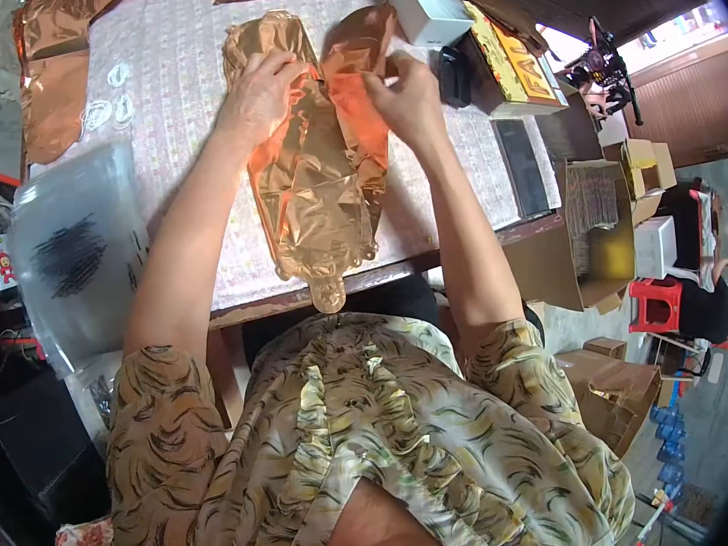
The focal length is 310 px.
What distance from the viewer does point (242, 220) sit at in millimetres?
351

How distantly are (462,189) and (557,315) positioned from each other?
1521 mm

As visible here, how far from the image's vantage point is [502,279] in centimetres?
31.3

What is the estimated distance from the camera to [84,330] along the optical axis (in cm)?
27.1

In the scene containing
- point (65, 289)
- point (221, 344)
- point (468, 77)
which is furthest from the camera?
point (221, 344)

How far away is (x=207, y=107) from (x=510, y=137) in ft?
1.52

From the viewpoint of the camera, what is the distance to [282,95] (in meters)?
0.33

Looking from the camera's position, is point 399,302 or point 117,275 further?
point 399,302

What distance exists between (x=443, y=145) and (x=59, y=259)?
0.48 m

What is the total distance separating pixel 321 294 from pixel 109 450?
281mm

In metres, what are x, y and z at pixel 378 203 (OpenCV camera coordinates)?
(0.019, -0.083, 0.375)

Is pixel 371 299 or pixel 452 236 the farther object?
pixel 371 299

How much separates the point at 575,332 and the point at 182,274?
6.269 feet

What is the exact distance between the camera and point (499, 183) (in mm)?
445

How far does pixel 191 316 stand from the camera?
243 millimetres

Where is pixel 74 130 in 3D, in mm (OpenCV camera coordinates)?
(-402, -206, 261)

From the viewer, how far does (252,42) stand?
0.34m

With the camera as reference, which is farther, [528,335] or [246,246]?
[246,246]

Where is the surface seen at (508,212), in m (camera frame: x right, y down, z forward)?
(0.231, -0.091, 0.449)

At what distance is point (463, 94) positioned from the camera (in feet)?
1.38

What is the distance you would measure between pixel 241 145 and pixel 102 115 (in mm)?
244

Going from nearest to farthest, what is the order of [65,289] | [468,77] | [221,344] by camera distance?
[65,289], [468,77], [221,344]

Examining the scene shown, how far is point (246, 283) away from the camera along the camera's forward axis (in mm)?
350
